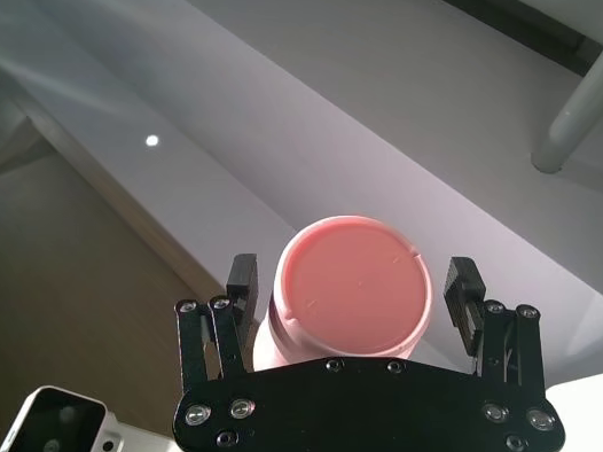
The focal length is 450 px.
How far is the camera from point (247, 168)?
3.882ft

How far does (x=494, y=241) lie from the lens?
634 millimetres

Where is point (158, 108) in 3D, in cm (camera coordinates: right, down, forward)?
(-44.2, -36.5, 141.0)

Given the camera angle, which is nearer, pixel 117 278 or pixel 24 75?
pixel 117 278

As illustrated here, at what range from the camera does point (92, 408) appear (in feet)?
0.923

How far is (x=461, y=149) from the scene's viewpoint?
0.672 m

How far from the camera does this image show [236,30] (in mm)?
820

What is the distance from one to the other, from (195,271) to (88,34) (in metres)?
0.854

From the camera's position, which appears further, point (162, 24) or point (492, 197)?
point (162, 24)

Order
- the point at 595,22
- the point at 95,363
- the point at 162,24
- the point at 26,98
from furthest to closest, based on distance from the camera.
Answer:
1. the point at 26,98
2. the point at 95,363
3. the point at 162,24
4. the point at 595,22

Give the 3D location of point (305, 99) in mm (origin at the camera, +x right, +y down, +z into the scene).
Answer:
(8, -218, 772)

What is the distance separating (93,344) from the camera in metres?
1.247

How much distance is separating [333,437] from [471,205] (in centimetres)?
57.5

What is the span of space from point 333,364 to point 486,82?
0.757 metres

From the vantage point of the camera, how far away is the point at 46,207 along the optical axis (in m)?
1.452

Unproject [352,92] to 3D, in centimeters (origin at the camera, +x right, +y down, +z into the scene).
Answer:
(8.5, -22.1, 73.7)

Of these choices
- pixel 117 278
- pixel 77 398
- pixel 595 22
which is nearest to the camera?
pixel 77 398

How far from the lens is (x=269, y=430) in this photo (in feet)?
0.342

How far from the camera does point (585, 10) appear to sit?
2.251 ft

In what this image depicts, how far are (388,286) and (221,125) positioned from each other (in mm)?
1038

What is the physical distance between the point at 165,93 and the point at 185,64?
0.252 m

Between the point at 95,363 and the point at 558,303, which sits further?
the point at 95,363

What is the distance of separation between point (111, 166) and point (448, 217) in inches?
43.19
